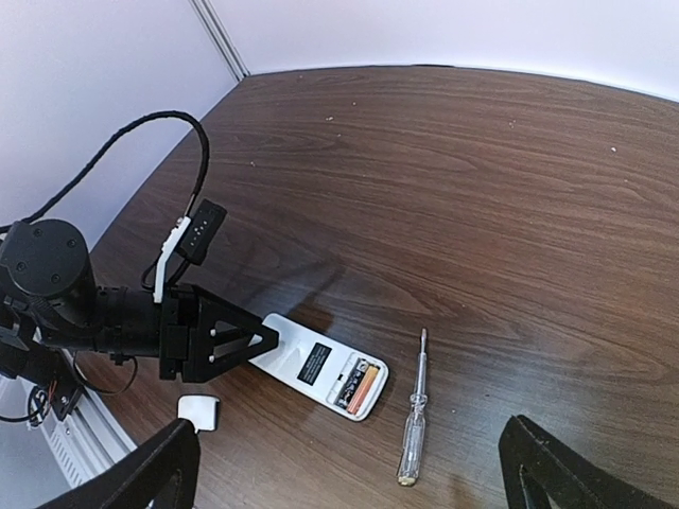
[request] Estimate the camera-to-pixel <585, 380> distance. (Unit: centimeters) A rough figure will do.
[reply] about 23 centimeters
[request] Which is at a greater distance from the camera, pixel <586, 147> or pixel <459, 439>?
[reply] pixel <586, 147>
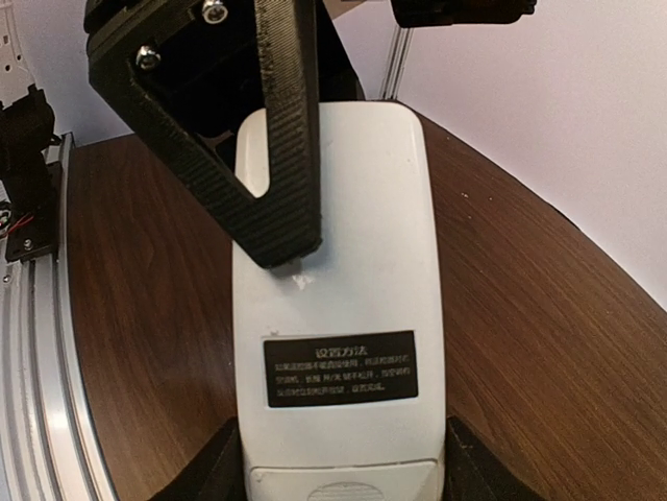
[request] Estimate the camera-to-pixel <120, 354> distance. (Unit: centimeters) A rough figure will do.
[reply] about 25 centimeters
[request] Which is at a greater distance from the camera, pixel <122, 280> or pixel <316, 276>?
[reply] pixel <122, 280>
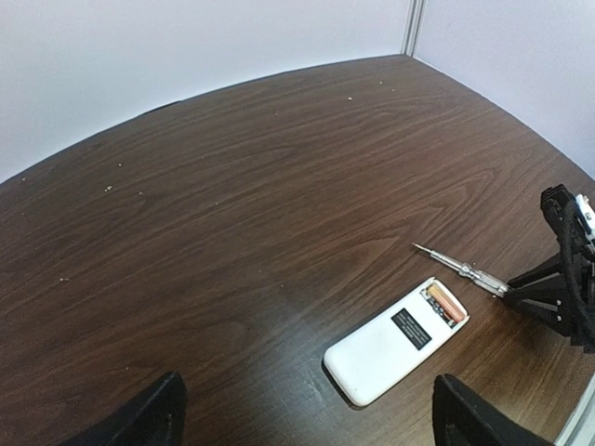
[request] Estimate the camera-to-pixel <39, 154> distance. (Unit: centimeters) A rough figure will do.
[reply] about 40 centimeters
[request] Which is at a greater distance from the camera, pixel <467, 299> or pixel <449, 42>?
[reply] pixel <449, 42>
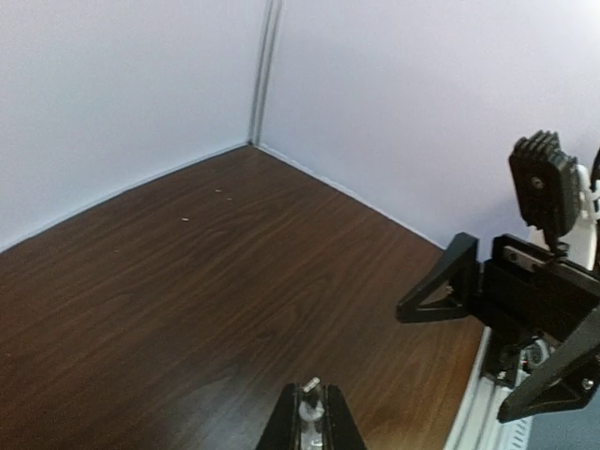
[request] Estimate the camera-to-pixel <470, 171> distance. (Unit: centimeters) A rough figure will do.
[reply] about 57 centimeters
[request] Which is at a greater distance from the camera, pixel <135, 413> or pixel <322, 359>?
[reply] pixel <322, 359>
